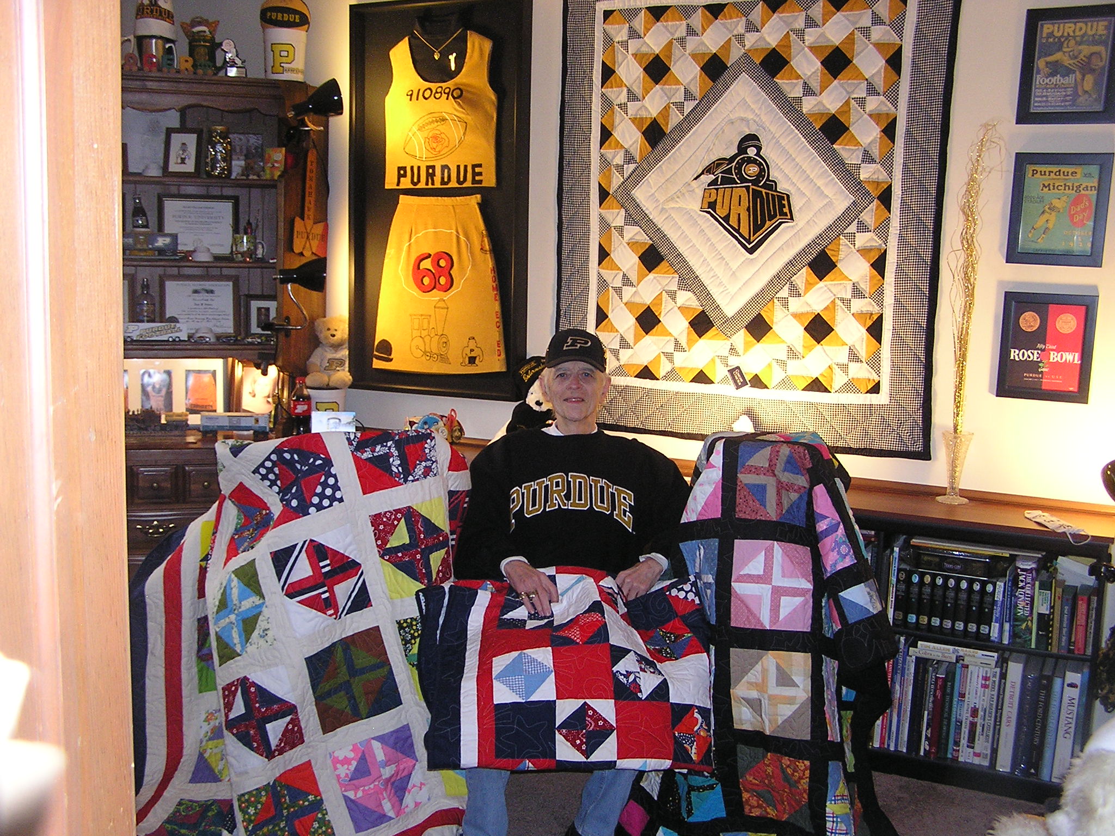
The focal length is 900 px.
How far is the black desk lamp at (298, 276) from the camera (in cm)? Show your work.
Edge pixels: (325, 257), (263, 330)
Physical size ~ 38.6 cm
Size in pixels = sqrt((325 - 263)**2 + (330 - 257)**2) = 96 px
Distance = focal length * physical size / size in pixels = 900 * 38.6 / 96 = 361.9 cm
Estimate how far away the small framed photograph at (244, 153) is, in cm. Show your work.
Edge pixels: (246, 133), (246, 178)
Physical size ~ 18.3 cm
Size in pixels = 178 - 133 = 45 px
Distance = focal length * physical size / size in pixels = 900 * 18.3 / 45 = 366.0 cm
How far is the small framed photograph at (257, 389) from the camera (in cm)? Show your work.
Edge pixels: (254, 367), (254, 413)
Physical size ~ 19.4 cm
Size in pixels = 413 - 367 = 46 px
Distance = focal length * physical size / size in pixels = 900 * 19.4 / 46 = 379.6 cm
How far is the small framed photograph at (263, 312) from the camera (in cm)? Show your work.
Edge pixels: (260, 295), (260, 334)
Physical size ~ 16.5 cm
Size in pixels = 334 - 295 = 39 px
Distance = focal length * physical size / size in pixels = 900 * 16.5 / 39 = 380.8 cm
